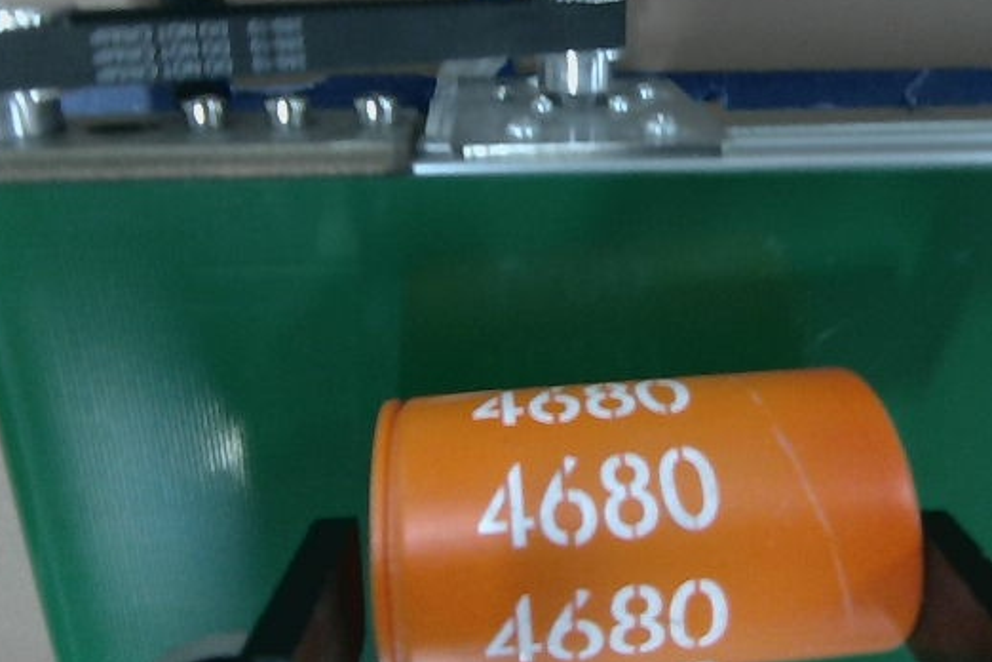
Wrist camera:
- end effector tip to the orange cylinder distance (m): 0.04
